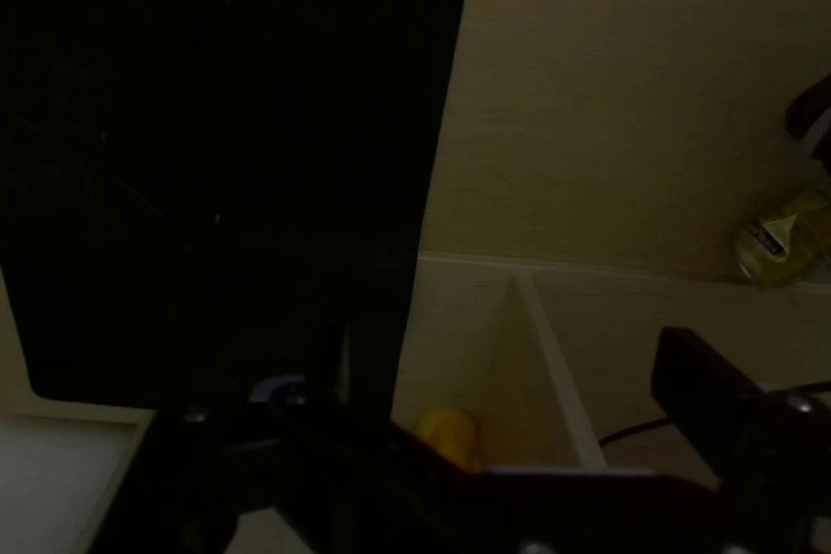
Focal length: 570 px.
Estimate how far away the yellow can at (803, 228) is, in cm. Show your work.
Physical span ≈ 6.2 cm
Endpoints: (790, 200), (819, 263)
Apparent span = √((819 − 790)² + (263 − 200)²) = 69 px
Depth = focal length × physical span / apparent span = 570 × 6.2 / 69 = 51.2 cm
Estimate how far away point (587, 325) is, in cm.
60.8
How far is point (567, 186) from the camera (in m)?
0.53
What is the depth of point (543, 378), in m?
0.46
